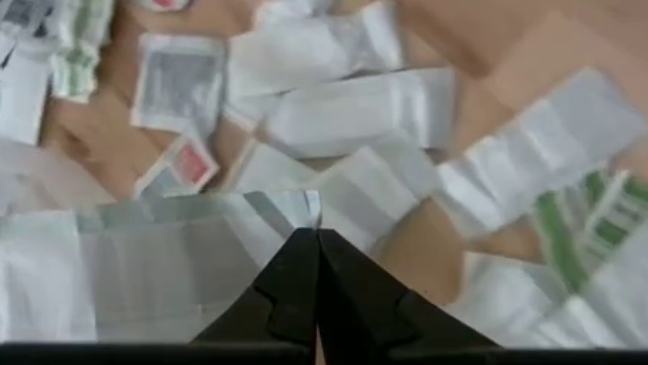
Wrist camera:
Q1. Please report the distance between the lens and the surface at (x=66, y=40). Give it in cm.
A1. 26.4 cm

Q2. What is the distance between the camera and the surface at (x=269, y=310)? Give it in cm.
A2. 6.7 cm

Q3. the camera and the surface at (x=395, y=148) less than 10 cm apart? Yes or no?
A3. no

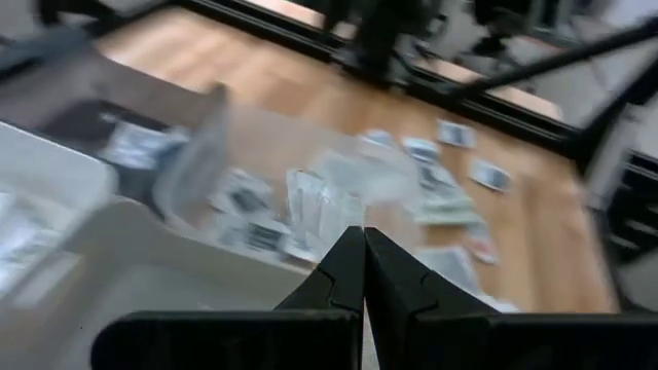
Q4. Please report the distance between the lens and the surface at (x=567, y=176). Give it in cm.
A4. 51.5 cm

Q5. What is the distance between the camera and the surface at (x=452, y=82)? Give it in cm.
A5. 56.4 cm

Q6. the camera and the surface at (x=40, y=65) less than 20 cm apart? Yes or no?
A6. no

